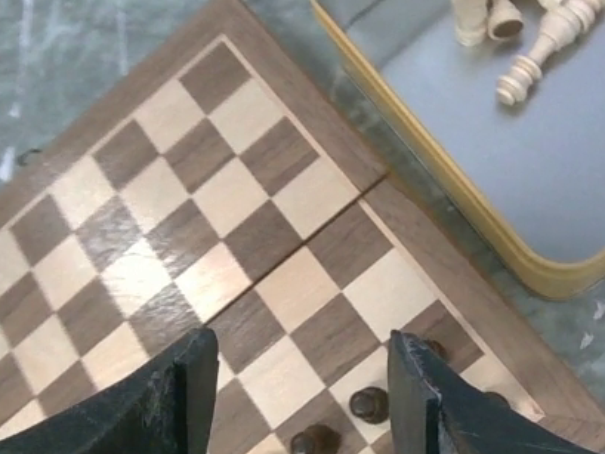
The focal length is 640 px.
| camera depth of the spot at pixel column 511, row 222 | 294 mm |
| viewer distance to the spot at pixel column 262, row 116 | 321 mm |
| depth of the spot at pixel column 497, row 111 | 311 mm |
